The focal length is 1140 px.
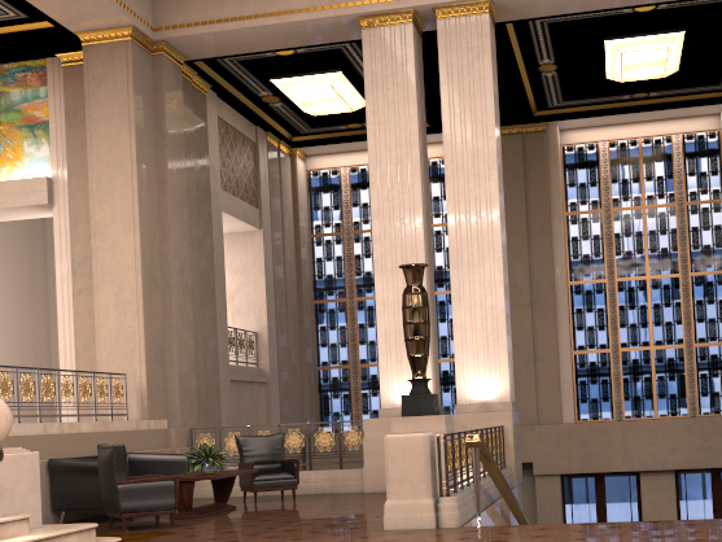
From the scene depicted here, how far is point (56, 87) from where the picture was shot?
54.8 feet

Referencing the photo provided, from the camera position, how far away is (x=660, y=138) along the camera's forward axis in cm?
2194

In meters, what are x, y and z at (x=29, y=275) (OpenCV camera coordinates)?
(-6.84, 0.11, 23.75)

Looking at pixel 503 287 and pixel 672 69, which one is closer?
pixel 503 287

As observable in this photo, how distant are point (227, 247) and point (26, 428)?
9250 millimetres

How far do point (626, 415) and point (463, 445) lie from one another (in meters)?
11.5

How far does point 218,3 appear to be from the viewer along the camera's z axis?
16060mm

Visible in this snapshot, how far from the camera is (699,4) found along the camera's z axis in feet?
53.7

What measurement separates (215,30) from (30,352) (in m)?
10.1

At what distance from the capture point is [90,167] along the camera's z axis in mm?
15632

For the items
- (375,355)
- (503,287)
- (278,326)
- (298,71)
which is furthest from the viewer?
(375,355)

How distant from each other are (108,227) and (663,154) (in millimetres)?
11264

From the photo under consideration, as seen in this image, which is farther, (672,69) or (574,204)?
(574,204)

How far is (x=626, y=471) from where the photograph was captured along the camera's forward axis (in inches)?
802

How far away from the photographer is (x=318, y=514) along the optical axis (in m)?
11.6

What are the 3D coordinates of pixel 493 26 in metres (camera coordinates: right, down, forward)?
(1.79, -3.28, 15.82)

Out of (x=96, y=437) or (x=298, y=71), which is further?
(x=298, y=71)

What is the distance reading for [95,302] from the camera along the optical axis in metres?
15.4

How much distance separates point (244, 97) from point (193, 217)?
3278 millimetres

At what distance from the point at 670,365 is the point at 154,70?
36.2ft

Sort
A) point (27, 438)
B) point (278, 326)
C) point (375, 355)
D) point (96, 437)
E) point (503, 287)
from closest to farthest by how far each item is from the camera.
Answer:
point (27, 438)
point (96, 437)
point (503, 287)
point (278, 326)
point (375, 355)

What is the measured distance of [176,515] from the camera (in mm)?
11927

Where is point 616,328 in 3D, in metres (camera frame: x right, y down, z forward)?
(4.86, 1.10, 21.67)
